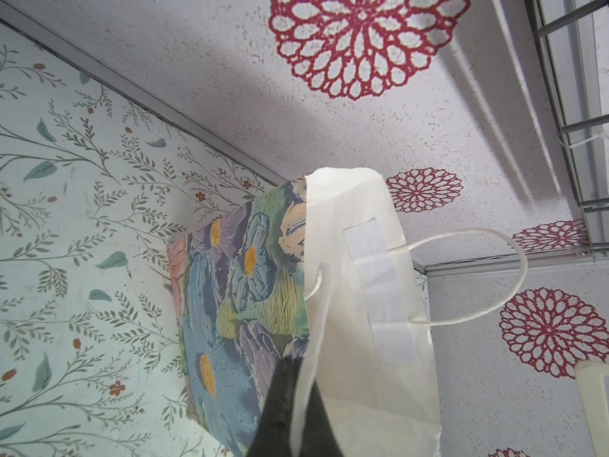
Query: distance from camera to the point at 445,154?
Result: In camera coordinates, the point at 445,154 has a depth of 45.3 cm.
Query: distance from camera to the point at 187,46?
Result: In camera coordinates, the point at 187,46 has a depth of 32.2 cm.
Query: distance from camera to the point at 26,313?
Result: In camera coordinates, the point at 26,313 has a depth of 24.3 cm.
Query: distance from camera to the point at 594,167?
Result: In camera coordinates, the point at 594,167 has a depth of 40.0 cm.
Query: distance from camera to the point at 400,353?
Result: In camera coordinates, the point at 400,353 has a depth of 23.5 cm.
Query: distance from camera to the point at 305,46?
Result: In camera coordinates, the point at 305,46 has a depth of 31.1 cm.
